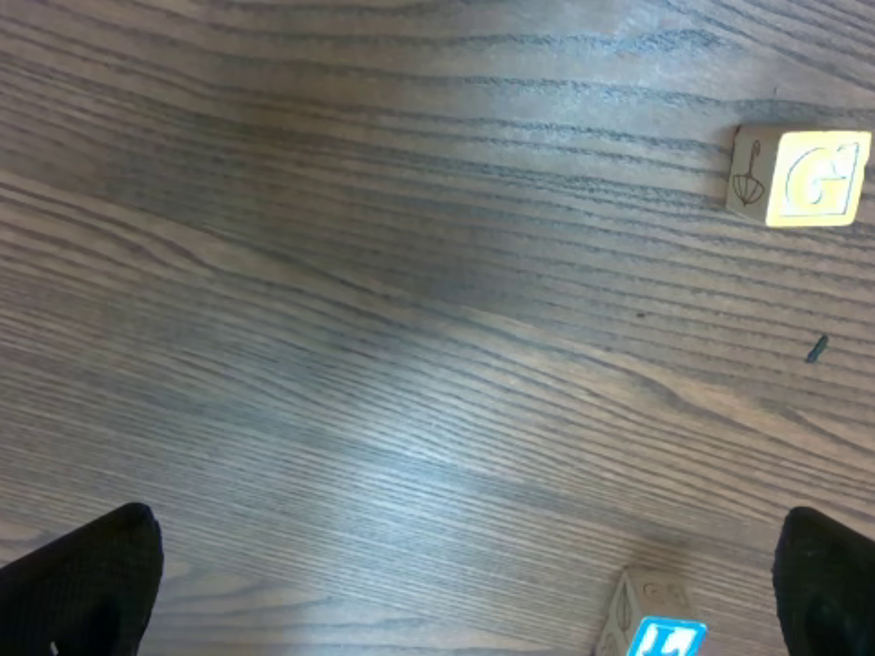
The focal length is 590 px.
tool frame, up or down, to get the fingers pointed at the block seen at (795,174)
up
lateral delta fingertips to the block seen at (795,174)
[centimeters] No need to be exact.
right: 11 cm
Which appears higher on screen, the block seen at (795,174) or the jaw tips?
the block seen at (795,174)
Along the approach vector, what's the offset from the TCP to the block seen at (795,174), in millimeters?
around 120 mm
